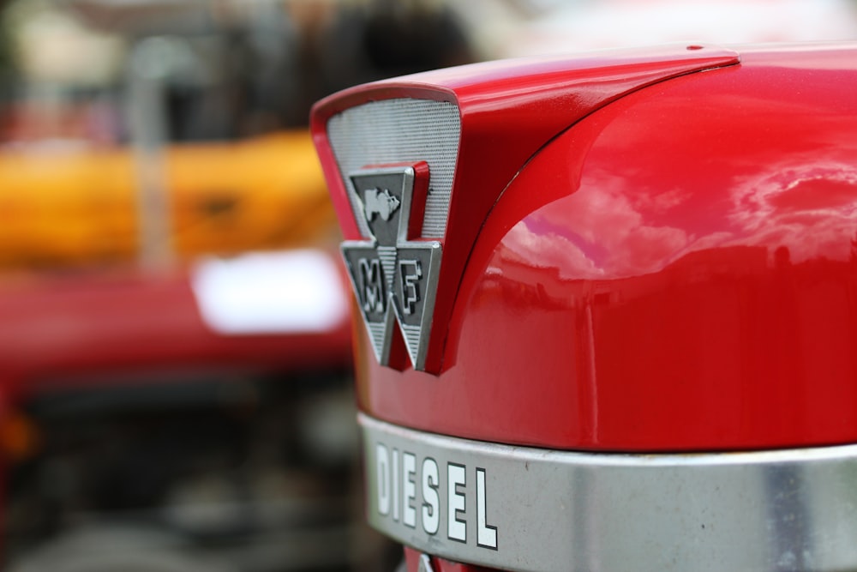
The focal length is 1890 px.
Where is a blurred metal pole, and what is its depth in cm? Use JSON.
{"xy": [151, 152], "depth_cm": 348.4}
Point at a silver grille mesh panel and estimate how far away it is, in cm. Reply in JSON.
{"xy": [399, 147], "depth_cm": 120.3}
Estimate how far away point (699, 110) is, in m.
1.105
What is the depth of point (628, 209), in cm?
108.6
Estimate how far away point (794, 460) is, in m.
1.068
